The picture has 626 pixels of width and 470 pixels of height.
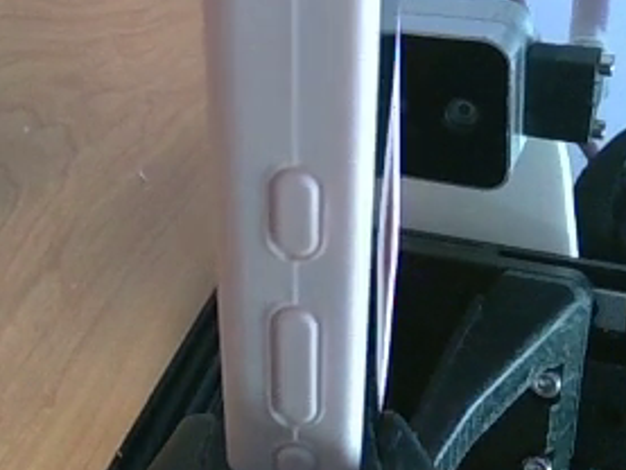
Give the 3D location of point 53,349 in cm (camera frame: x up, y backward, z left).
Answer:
(-4.9, -38.9, 11.4)

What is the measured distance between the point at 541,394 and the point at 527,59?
76 millimetres

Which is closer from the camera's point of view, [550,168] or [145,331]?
[550,168]

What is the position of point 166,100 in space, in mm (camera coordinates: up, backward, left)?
(87, -562, 95)

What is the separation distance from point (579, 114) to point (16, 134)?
27.3 cm

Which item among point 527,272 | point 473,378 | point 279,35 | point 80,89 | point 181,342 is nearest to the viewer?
point 279,35

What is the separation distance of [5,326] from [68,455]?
0.07m

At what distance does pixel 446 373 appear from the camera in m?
0.18

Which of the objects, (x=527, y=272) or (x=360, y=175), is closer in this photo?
(x=360, y=175)

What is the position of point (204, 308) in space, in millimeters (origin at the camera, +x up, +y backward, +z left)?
(-45, -553, 67)

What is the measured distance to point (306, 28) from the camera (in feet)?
0.20

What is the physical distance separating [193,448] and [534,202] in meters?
0.16

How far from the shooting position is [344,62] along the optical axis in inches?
2.40

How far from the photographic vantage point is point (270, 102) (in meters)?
0.06

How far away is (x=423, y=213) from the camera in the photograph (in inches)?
9.32

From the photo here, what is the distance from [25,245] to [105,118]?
0.381ft

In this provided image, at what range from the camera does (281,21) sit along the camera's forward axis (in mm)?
60

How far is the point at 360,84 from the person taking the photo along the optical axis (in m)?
0.06

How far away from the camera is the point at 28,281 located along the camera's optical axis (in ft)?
1.25

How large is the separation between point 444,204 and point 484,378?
0.06 meters

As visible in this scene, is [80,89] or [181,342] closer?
[80,89]

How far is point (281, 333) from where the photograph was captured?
2.82 inches

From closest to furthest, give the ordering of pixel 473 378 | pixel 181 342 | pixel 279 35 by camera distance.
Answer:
1. pixel 279 35
2. pixel 473 378
3. pixel 181 342
